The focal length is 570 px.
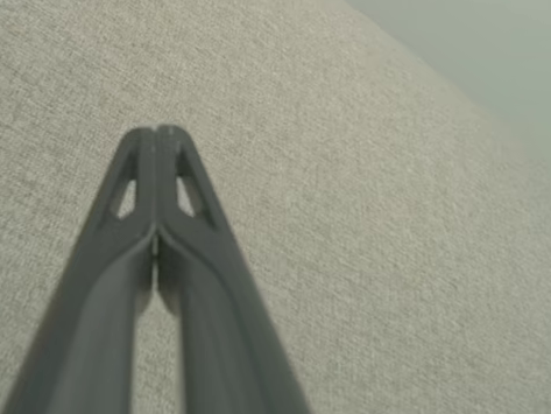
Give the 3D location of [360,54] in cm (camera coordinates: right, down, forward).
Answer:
(5.2, -9.3, 36.2)

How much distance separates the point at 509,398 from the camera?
28.0 centimetres

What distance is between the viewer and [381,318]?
0.242m

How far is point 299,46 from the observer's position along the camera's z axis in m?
0.310

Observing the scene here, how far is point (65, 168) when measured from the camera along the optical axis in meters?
0.168

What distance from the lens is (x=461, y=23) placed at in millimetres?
764

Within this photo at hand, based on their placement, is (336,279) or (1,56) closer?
(1,56)

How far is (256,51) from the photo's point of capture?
0.276 metres

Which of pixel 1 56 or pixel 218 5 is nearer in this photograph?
pixel 1 56

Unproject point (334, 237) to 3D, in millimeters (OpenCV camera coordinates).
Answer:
(23, 12, 246)

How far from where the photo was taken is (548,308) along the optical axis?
34.9 cm

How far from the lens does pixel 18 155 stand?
0.520 ft

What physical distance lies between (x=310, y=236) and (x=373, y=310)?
0.120 ft

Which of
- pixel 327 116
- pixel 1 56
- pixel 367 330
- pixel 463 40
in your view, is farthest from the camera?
pixel 463 40

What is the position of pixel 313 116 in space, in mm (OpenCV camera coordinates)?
(19, -43, 282)

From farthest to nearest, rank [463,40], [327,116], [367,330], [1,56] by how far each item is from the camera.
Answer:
[463,40]
[327,116]
[367,330]
[1,56]

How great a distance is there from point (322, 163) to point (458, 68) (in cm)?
61.6

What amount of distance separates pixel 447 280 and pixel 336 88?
0.348ft

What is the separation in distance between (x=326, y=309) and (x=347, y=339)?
0.041ft

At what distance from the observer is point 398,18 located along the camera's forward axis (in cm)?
76.1

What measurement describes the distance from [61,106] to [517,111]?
2.625 ft

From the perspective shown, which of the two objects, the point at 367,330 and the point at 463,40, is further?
the point at 463,40

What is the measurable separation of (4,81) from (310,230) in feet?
0.427
